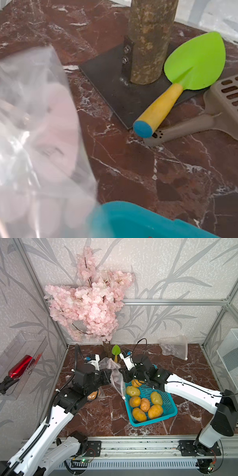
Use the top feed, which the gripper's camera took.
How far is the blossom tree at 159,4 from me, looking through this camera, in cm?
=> around 34.8 cm
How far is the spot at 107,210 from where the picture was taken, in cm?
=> around 24.7 cm
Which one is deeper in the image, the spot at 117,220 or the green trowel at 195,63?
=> the green trowel at 195,63
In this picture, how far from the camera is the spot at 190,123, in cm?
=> around 42.0 cm
